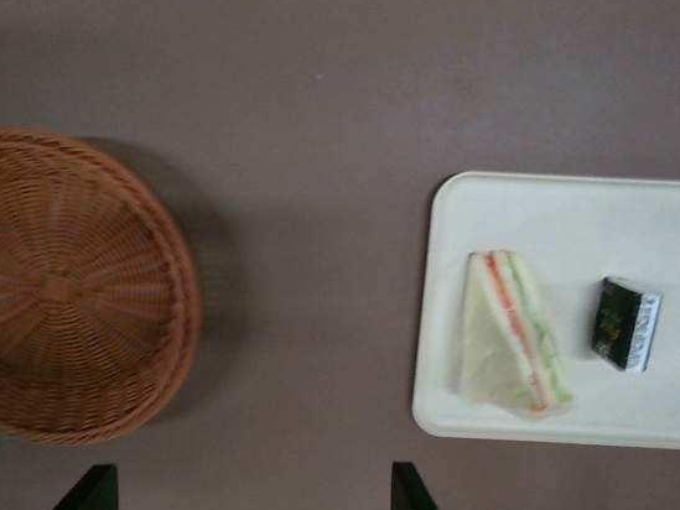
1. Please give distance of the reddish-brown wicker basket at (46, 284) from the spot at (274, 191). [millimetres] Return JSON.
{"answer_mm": 243}
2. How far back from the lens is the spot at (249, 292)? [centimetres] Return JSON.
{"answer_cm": 46.8}
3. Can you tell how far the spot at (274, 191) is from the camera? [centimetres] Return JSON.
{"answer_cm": 44.9}
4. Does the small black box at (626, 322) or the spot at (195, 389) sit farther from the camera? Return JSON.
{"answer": "spot at (195, 389)"}
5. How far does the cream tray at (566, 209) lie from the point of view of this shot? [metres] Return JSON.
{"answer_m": 0.447}
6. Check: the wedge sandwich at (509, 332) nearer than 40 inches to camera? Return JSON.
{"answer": true}
